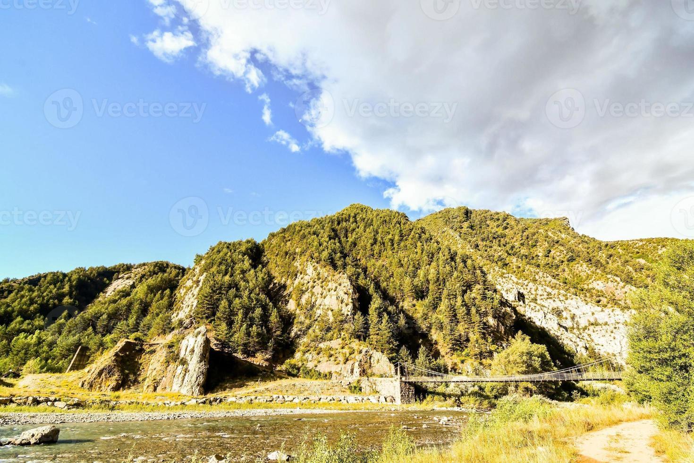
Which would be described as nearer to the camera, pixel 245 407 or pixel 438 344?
pixel 245 407

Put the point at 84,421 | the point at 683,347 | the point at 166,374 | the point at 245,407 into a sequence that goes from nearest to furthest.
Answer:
the point at 683,347
the point at 84,421
the point at 245,407
the point at 166,374

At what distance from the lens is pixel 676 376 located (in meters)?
13.8

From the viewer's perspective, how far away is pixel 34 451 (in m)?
15.0

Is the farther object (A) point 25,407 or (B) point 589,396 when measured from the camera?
(B) point 589,396

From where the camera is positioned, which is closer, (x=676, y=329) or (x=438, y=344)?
(x=676, y=329)

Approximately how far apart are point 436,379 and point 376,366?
41.5 feet

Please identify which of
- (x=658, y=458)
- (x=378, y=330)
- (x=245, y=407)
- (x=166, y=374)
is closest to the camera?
(x=658, y=458)

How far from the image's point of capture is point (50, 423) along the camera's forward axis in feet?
80.0

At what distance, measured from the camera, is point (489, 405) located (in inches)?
1769

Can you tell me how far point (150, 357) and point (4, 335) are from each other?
6397cm

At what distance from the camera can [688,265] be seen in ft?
52.3

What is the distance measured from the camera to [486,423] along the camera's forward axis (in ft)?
67.6

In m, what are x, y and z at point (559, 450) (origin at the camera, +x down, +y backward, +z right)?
(8.76, -11.23, 8.51)

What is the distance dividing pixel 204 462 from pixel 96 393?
4599cm

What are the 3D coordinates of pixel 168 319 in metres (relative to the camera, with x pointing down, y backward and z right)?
(24.43, -77.62, -49.44)

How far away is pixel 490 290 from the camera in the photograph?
76.2 metres

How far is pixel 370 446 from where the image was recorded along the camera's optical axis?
17922mm

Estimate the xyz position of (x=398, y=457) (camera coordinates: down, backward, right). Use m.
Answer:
(9.45, -11.70, 2.16)

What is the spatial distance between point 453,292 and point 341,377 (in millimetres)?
38616

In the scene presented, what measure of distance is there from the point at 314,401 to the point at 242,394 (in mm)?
12213

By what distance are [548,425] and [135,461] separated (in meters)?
22.8

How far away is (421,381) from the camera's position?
45.9 meters
